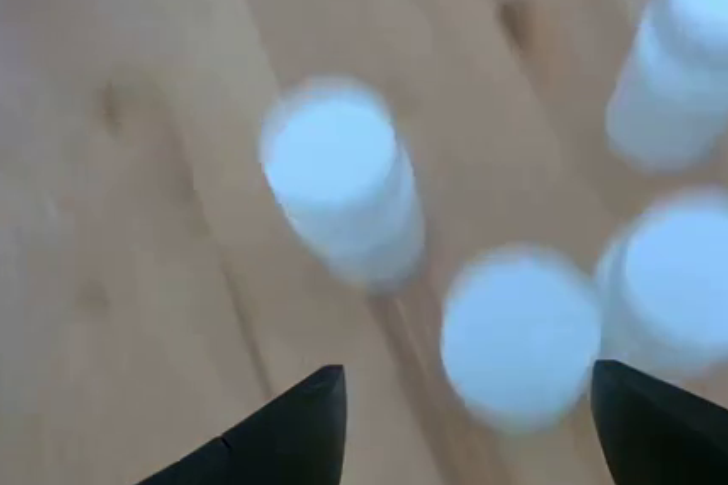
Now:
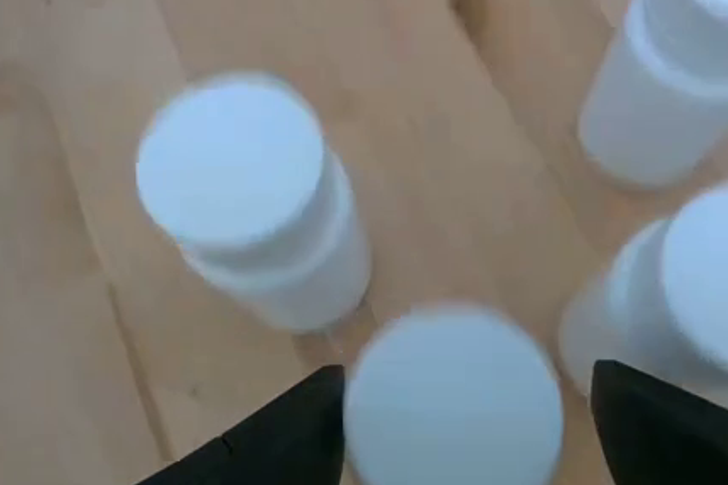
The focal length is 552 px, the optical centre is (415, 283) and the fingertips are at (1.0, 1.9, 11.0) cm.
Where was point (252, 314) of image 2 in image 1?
[337, 274]
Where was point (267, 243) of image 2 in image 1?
[352, 206]
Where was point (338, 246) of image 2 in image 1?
[403, 223]
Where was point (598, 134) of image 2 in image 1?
[623, 127]
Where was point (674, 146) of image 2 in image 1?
[682, 137]
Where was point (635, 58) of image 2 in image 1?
[645, 64]
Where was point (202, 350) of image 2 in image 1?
[293, 303]
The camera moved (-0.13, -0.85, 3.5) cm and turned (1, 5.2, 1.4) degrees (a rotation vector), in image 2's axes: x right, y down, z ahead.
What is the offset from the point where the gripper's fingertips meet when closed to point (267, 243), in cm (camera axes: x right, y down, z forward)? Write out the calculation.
In image 1: (352, 206)
Lens distortion: small
Corrected for the turn = (352, 206) rotated by (-1, -5.2, -1.4) degrees = (299, 217)
Shift in x = 299 - 267 = 32 px
Pixels from centre = 299 - 415 = -116 px
Depth = (focal length × move right - pixels from centre × move ahead) / shift = (552 × (-0.13) - (-116) × 3.5) / 32 = (-71.76 - (-406)) / 32 = 334.24 / 32 = 10.4 cm
Right of the camera = (x - centre x) × depth / focal length = (267 - 415) × 10.4 / 552 = -2.8 cm
Down from the camera = (y - centre y) × depth / focal length = (243 - 283) × 10.4 / 552 = -0.8 cm
Offset = (right, down, depth) - fingertips = (-2.8, -0.8, 10.4) - (1.0, 1.9, 11.0) = (-3.8, -2.7, -0.6) cm
Would closing now pinch that exact spot? no
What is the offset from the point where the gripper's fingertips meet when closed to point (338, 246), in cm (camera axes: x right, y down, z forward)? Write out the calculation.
In image 1: (403, 223)
Lens distortion: small
Corrected for the turn = (403, 223) rotated by (-1, -5.2, -1.4) degrees = (351, 233)
Shift in x = 351 - 338 = 13 px
Pixels from centre = 351 - 415 = -64 px
Depth = (focal length × move right - pixels from centre × move ahead) / shift = (552 × (-0.13) - (-64) × 3.5) / 13 = (-71.76 - (-224)) / 13 = 152.24 / 13 = 11.7 cm
Right of the camera = (x - centre x) × depth / focal length = (338 - 415) × 11.7 / 552 = -1.6 cm
Down from the camera = (y - centre y) × depth / focal length = (246 - 283) × 11.7 / 552 = -0.8 cm
Offset = (right, down, depth) - fingertips = (-1.6, -0.8, 11.7) - (1.0, 1.9, 11.0) = (-2.6, -2.7, 0.7) cm
Would closing now pinch that exact spot? no
